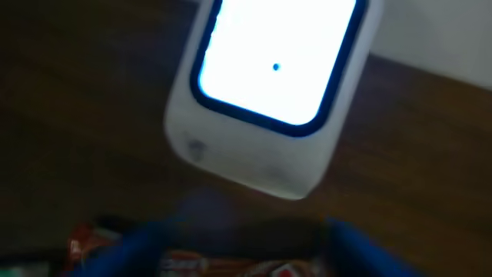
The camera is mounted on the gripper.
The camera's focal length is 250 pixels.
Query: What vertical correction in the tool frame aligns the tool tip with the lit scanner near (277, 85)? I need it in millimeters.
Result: For the arm to point straight at the lit scanner near (277, 85), its up/down shift in the gripper frame is 43 mm up.
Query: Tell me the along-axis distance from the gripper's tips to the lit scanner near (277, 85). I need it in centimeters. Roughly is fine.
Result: The approach-axis offset between the TCP and the lit scanner near (277, 85) is 5 cm.
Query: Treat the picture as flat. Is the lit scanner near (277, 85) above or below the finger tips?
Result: The lit scanner near (277, 85) appears above the finger tips in the picture.
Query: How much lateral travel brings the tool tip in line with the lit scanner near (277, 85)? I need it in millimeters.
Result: Measured sideways from the fingers, the position of the lit scanner near (277, 85) is 17 mm to the right.
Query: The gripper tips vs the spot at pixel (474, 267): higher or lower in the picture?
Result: In the picture, the gripper tips appear higher than the spot at pixel (474, 267).
